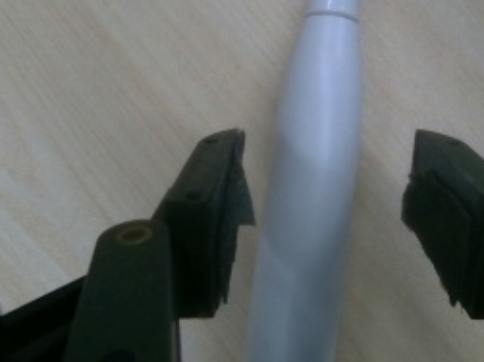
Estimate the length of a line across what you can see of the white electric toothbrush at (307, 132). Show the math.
Real size ≈ 2.4 cm
Edges: (277, 129), (359, 139)
Size in the image = √((359 − 277)² + (139 − 129)²) = 83 px
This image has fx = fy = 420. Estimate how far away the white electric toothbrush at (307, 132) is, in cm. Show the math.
Depth = focal length × real size / size in the image = 420 × 2.4 / 83 = 12.1 cm
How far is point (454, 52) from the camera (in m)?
0.136
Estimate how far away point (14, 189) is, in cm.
13.3
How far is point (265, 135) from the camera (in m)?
0.134
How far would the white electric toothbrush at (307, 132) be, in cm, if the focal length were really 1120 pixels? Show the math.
Depth = focal length × real size / size in the image = 1120 × 2.4 / 83 = 32.4 cm
